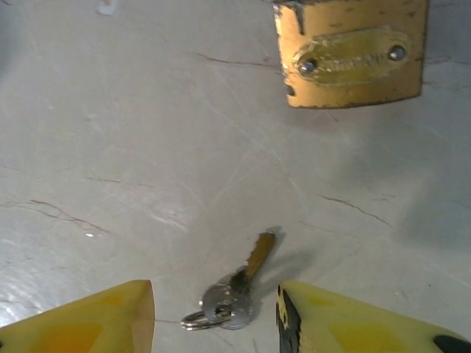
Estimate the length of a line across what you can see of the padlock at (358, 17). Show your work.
True size ≈ 3.0 cm
Opposite edges: (274, 17), (427, 17)
Size in pixels = 427 - 274 = 153 px
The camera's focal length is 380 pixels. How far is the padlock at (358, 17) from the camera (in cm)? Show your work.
Depth = focal length * true size / size in pixels = 380 * 3.0 / 153 = 7.5 cm
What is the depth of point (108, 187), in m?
0.12
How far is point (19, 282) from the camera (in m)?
0.14
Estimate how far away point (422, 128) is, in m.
0.09
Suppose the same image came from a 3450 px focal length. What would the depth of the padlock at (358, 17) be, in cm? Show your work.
Depth = focal length * true size / size in pixels = 3450 * 3.0 / 153 = 67.6 cm
